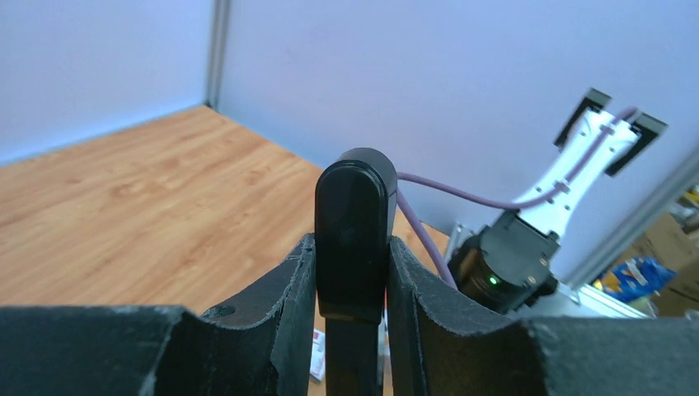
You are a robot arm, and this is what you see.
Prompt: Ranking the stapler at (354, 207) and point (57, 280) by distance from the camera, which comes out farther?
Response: The more distant is point (57, 280).

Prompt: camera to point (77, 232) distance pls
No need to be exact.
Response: Close to 0.51 metres.

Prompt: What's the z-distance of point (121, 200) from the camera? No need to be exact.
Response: I'd say 0.59 metres.

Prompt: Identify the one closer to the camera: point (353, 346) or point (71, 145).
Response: Point (353, 346) is closer to the camera.

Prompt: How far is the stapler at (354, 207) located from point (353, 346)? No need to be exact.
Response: They're about 0.06 metres apart.

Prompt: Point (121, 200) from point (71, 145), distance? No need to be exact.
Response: It comes to 0.18 metres.

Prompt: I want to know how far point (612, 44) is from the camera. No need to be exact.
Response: Estimated at 0.60 metres.

